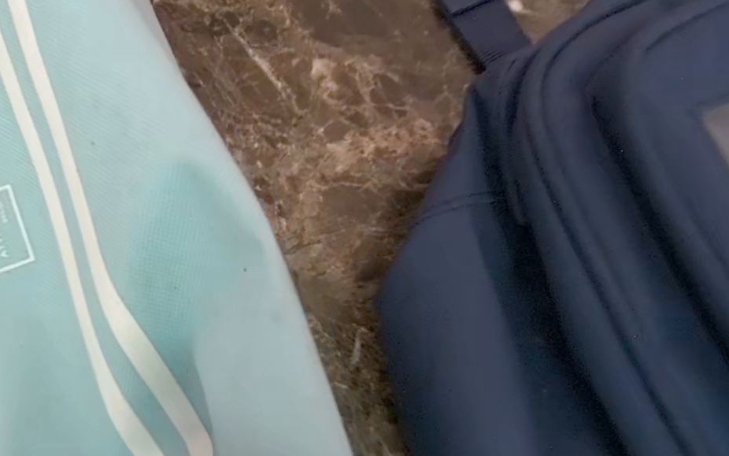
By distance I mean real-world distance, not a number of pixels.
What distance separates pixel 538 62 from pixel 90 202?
13.7 centimetres

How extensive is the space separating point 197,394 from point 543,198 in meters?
0.108

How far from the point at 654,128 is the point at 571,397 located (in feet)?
0.227

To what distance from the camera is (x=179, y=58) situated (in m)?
0.211

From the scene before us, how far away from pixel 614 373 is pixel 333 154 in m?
0.116

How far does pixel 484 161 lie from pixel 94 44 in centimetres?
11.9

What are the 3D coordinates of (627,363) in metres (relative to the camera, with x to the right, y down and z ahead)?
(0.062, 0.033, 0.150)

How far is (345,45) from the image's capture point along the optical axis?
235mm

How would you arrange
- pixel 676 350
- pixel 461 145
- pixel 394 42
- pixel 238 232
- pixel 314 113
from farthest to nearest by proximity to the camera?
pixel 394 42 > pixel 314 113 > pixel 461 145 > pixel 676 350 > pixel 238 232

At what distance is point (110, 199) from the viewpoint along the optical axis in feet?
0.414

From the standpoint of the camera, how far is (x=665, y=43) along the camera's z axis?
0.577ft

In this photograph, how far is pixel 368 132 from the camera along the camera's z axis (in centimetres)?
22.3

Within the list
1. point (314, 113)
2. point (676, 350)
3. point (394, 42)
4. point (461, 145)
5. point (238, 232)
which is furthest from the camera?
point (394, 42)

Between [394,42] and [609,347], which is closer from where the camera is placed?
[609,347]

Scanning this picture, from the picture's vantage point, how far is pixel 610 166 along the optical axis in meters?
0.166

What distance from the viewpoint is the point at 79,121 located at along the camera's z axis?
130mm

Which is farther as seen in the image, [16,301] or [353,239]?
[353,239]

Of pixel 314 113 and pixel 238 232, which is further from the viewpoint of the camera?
pixel 314 113

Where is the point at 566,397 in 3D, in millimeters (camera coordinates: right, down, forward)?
(55, 46, 167)

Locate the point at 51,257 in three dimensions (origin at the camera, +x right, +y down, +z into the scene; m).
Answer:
(-0.086, 0.006, 0.130)

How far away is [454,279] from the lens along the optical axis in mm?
163

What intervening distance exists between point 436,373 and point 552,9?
0.577 ft

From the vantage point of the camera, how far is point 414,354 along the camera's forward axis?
0.527 ft
